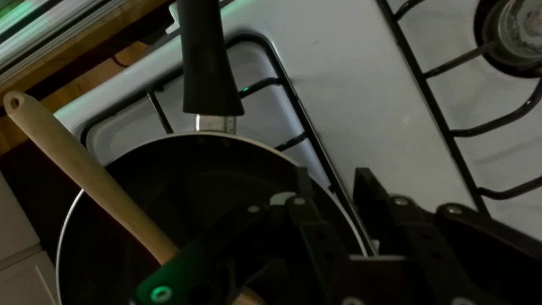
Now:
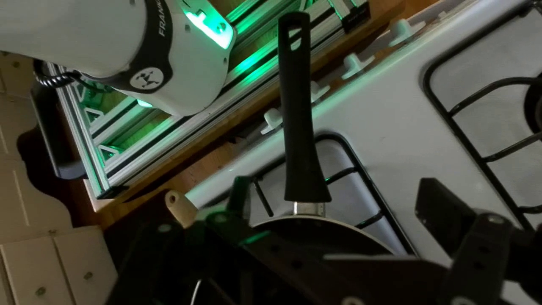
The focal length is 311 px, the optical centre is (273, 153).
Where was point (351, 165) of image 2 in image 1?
[274, 75]
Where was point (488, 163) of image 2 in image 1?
[427, 80]
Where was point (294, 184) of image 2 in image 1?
[195, 91]
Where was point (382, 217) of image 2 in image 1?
[305, 139]
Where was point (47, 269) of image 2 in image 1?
out of view
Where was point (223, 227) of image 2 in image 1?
on the gripper
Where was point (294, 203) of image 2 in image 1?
[197, 116]
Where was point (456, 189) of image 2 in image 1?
[390, 108]
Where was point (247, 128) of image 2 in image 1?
[154, 33]
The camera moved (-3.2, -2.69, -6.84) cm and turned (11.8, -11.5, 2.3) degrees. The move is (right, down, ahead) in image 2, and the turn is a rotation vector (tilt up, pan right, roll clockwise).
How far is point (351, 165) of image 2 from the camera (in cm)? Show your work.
In image 1: (274, 75)
Lens distortion: small
With the camera's turn undone = (274, 75) rotated by (-11.8, 11.5, -2.3) degrees = (335, 139)
Disparity in y = 139 - 165 = -26 px
Pixels from centre = 139 - 153 = -14 px
Depth = (focal length · move down - pixels from centre · move ahead) / disparity = (311 · (-2.69) - (-14) · (-6.84)) / (-26) = (-836.59 - 95.76) / (-26) = -932.35 / (-26) = 35.9 cm
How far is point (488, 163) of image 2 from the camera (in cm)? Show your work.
In image 1: (427, 80)
Lens distortion: small
With the camera's turn undone = (427, 80) rotated by (-11.8, 11.5, -2.3) degrees = (506, 132)
Disparity in y = 132 - 163 = -31 px
Pixels from centre = 132 - 153 = -21 px
Depth = (focal length · move down - pixels from centre · move ahead) / disparity = (311 · (-2.69) - (-21) · (-6.84)) / (-31) = (-836.59 - 143.64) / (-31) = -980.23 / (-31) = 31.6 cm
